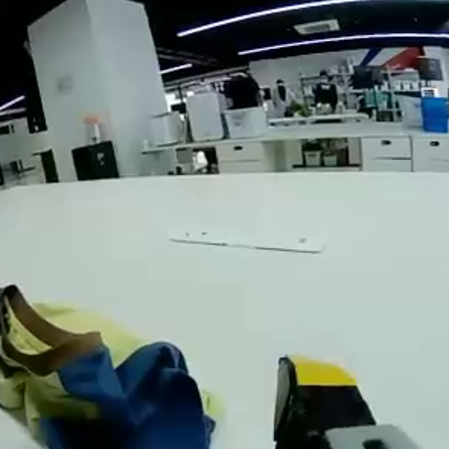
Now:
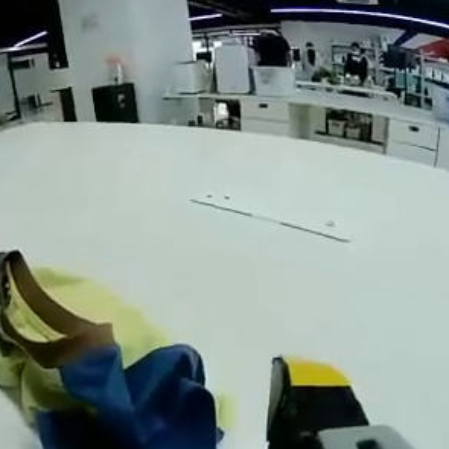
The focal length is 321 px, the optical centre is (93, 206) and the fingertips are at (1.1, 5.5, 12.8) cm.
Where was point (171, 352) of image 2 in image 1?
[153, 348]
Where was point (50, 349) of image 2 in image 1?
[45, 357]
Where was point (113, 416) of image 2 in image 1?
[107, 404]
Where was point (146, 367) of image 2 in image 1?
[133, 363]
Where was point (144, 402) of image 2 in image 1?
[133, 390]
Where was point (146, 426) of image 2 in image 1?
[138, 411]
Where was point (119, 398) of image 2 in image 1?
[111, 388]
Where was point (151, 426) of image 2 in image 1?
[142, 411]
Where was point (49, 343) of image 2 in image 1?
[44, 353]
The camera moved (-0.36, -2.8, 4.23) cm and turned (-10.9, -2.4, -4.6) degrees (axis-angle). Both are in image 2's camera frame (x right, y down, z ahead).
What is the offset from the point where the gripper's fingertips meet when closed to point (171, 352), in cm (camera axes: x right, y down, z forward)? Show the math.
In image 1: (153, 348)
Lens distortion: significant, but it mostly cancels in the depth
Corrected for the turn = (153, 348) rotated by (10.9, 2.4, 4.6) degrees = (154, 285)
Disparity in y = 285 - 352 = -67 px
Pixels from centre = 285 - 206 = 79 px
Depth = (focal length × move down - pixels from centre × move ahead) / disparity = (321 × (-2.8) - 79 × 4.23) / (-67) = (-898.8 - 334.17) / (-67) = -1232.97 / (-67) = 18.4 cm
Right of the camera ≈ 4.9 cm
Down from the camera ≈ 9.2 cm
Offset = (right, down, depth) - fingertips = (4.9, 9.2, 18.4) - (1.1, 5.5, 12.8) = (3.8, 3.7, 5.6) cm
Between the fingers? no
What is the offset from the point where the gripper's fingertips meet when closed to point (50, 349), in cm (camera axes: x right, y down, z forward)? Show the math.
In image 1: (45, 357)
Lens distortion: significant, but it mostly cancels in the depth
Corrected for the turn = (45, 357) rotated by (10.9, 2.4, 4.6) degrees = (53, 284)
Disparity in y = 284 - 349 = -65 px
Pixels from centre = 284 - 206 = 78 px
Depth = (focal length × move down - pixels from centre × move ahead) / disparity = (321 × (-2.8) - 78 × 4.23) / (-65) = (-898.8 - 329.94) / (-65) = -1228.74 / (-65) = 18.9 cm
Right of the camera ≈ -2.7 cm
Down from the camera ≈ 9.1 cm
Offset = (right, down, depth) - fingertips = (-2.7, 9.1, 18.9) - (1.1, 5.5, 12.8) = (-3.8, 3.6, 6.1) cm
Between the fingers? no
